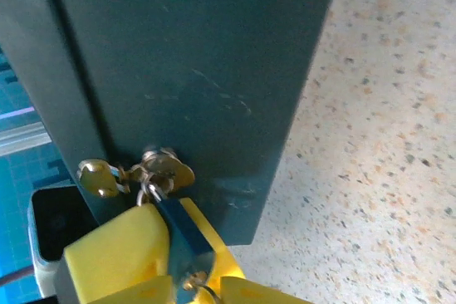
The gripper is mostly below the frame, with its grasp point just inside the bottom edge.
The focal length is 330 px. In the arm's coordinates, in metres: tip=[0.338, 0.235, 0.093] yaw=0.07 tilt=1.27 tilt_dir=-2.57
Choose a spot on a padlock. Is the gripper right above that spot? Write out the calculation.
Padlock: pixel (183, 238)
Going straight down, the gripper lands at: (428, 203)
Error right in the picture ≈ -0.012 m
Error up in the picture ≈ 0.009 m (measured parallel to the ground, though from here the point appears below the landing spot)
Picture right, in the arm's axes = (cos(yaw), sin(yaw)) = (cos(0.07), sin(0.07)) = (0.998, 0.070)
Picture up, in the arm's axes = (-sin(yaw), cos(yaw)) = (-0.070, 0.998)
Move = error right × picture right + error up × picture up = -0.012 × (0.998, 0.070) + 0.009 × (-0.070, 0.998) = (-0.013, 0.008) m
Target = tip + move = (0.338, 0.235) + (-0.013, 0.008) = (0.325, 0.243) m
Distance to move = √((-0.013)² + 0.008²) = 0.015 m
Lined up (within 0.02 m)? 0.015 < 0.02, so yes
